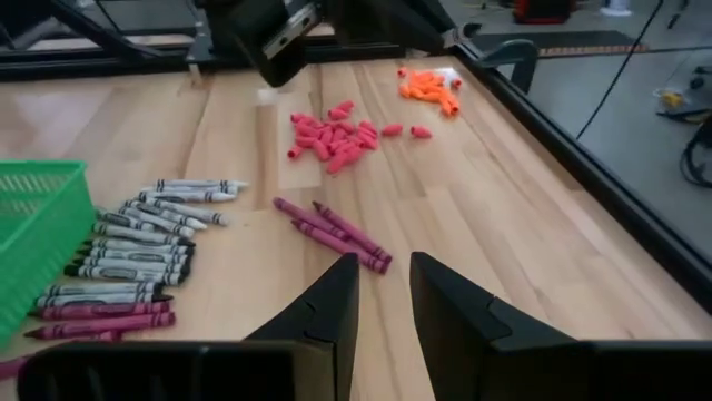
Operator: In image coordinates, must the green basket at (48, 217) move up or down to reach the maroon crayon at (72, 312)?
Options: down | up
Robot: down
Operator: What direction should the gripper shift laterally to get farther from the green basket at (48, 217)?
Options: right | left
Robot: right
Operator: gripper stays still: does the maroon crayon at (72, 312) need to go right to line up with it?
Options: No | Yes
Robot: Yes
Operator: As the camera sees it, how much left or right, up or down, and forward or back does the green basket at (48, 217) need to travel to get to the grey crayon at (117, 287)?
Options: right by 0.042 meters, then down by 0.050 meters, then forward by 0.009 meters | left by 0.042 meters, then down by 0.050 meters, then forward by 0.009 meters | left by 0.042 meters, then up by 0.050 meters, then forward by 0.009 meters | right by 0.042 meters, then up by 0.050 meters, then forward by 0.009 meters
Robot: right by 0.042 meters, then down by 0.050 meters, then forward by 0.009 meters
